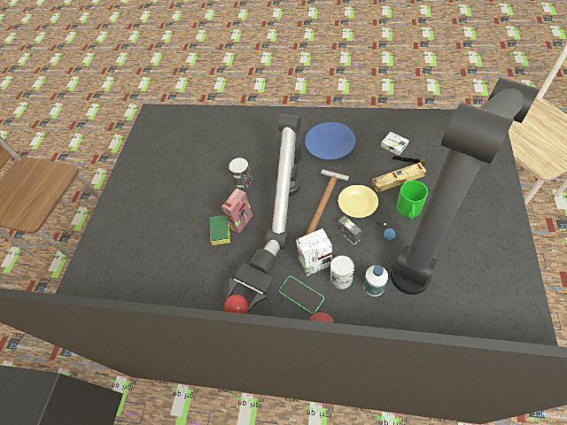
Looking at this photo, what's the depth of the can at x=341, y=272 in m? Roughly is fine. Answer: 1.2
What's the depth to the box at x=394, y=143 in m? Roughly is fine. Answer: 1.6
Which of the plate at x=358, y=201 and the spot at pixel x=531, y=109 is at the greater distance from the camera? Answer: spot at pixel x=531, y=109
Can you measure the box at x=394, y=143 to the plate at x=358, y=201 in m? Roughly is fine. Answer: 0.3
How far off is the spot at pixel x=419, y=196 from whoever took this picture in m? Roughly is fine. Answer: 1.4
Verify: the spot at pixel x=44, y=165 has smaller depth from the camera than the spot at pixel x=297, y=359. Reply YES or NO. Answer: NO.
